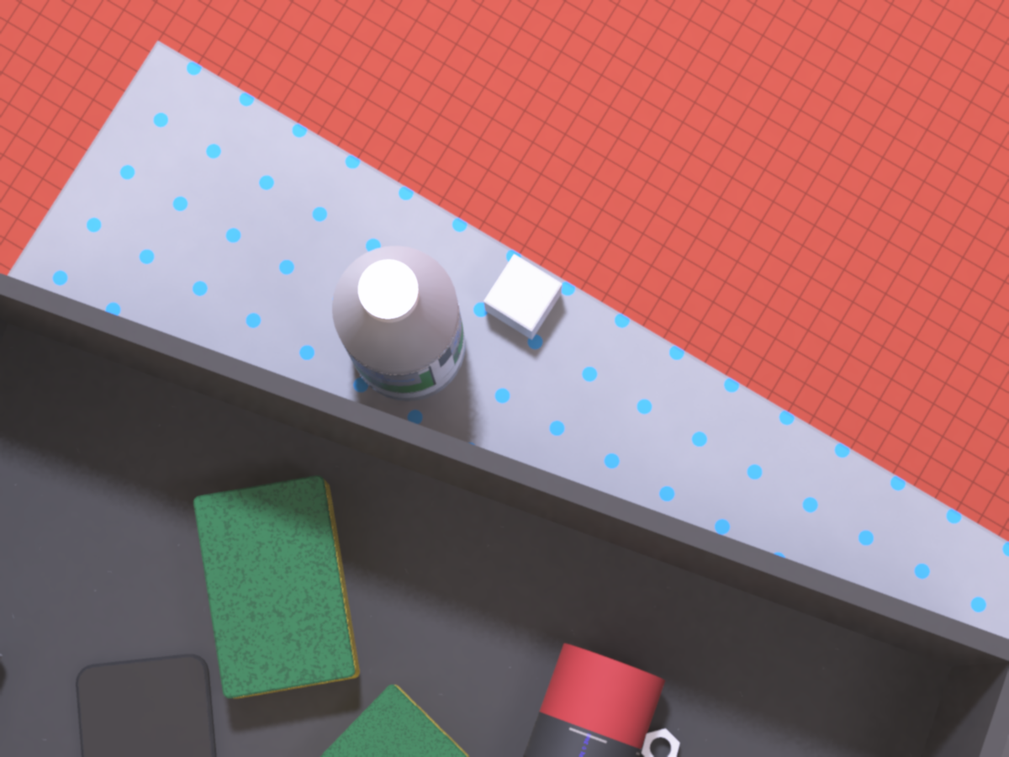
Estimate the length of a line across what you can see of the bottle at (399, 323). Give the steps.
True size ≈ 6.4 cm
Edges: (347, 350), (456, 295)
Size in the image = √((456 − 347)² + (350 − 295)²) = 122 px
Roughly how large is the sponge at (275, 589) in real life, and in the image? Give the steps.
True size ≈ 11.4 cm
Edges: (259, 485), (292, 688)
Size in the image = √((292 − 259)² + (688 − 485)²) = 206 px
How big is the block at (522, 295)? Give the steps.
True size ≈ 3.6 cm
Edges: (506, 323), (539, 270)
Size in the image = √((539 − 506)² + (323 − 270)²) = 62 px
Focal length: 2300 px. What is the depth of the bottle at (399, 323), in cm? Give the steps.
Depth = focal length × true size / size in the image = 2300 × 6.4 / 122 = 120.7 cm
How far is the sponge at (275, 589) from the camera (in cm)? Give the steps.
Depth = focal length × true size / size in the image = 2300 × 11.4 / 206 = 127.3 cm
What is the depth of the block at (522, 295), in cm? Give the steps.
Depth = focal length × true size / size in the image = 2300 × 3.6 / 62 = 133.5 cm
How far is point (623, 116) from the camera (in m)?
2.307
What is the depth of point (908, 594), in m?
1.315
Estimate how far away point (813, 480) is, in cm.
132.5
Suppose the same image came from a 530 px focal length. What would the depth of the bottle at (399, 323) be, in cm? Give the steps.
Depth = focal length × true size / size in the image = 530 × 6.4 / 122 = 27.8 cm
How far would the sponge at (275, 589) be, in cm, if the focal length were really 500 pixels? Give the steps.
Depth = focal length × true size / size in the image = 500 × 11.4 / 206 = 27.7 cm
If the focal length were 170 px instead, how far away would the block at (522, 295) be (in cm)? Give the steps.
Depth = focal length × true size / size in the image = 170 × 3.6 / 62 = 9.9 cm
